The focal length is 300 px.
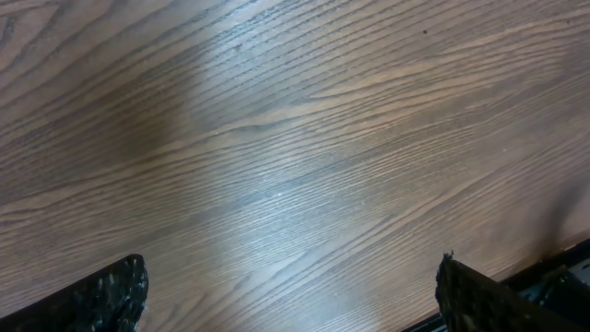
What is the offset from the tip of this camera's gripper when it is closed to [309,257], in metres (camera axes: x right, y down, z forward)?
(0.016, 0.071, 0.249)

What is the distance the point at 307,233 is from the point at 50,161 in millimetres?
244

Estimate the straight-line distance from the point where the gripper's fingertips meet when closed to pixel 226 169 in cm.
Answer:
20.0

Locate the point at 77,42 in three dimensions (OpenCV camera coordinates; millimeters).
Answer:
(-161, -91, 219)

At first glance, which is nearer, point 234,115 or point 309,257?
point 234,115

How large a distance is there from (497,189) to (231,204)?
341 mm

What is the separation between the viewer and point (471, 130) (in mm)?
346

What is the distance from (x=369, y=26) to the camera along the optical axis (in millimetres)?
272

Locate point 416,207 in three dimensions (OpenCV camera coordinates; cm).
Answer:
(14.6, 4.9, 36.2)

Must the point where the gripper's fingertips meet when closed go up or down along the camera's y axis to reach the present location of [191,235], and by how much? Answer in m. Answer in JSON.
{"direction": "down", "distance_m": 0.035}

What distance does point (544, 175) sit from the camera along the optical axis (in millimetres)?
406

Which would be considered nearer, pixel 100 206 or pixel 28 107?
pixel 28 107

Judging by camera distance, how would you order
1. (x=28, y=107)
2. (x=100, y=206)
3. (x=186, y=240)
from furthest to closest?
(x=186, y=240) > (x=100, y=206) > (x=28, y=107)

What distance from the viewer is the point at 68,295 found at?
0.214ft

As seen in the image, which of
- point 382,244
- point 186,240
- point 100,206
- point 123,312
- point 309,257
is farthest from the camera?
point 382,244

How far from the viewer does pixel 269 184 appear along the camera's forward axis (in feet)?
0.983

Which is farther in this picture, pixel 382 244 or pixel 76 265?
pixel 382 244

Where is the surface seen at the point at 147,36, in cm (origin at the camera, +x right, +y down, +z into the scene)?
(-11.4, -10.0, 22.9)

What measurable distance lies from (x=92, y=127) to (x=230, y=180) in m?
0.120

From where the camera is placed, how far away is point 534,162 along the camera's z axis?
39.2 centimetres

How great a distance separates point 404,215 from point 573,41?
0.277 meters

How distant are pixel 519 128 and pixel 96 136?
455mm

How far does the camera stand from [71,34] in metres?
0.216

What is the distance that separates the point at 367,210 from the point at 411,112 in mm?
119

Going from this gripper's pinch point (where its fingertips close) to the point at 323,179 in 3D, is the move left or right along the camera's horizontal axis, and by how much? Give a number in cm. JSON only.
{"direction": "right", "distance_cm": 2.9}

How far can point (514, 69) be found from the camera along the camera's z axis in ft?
1.090

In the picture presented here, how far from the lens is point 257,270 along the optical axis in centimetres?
33.1
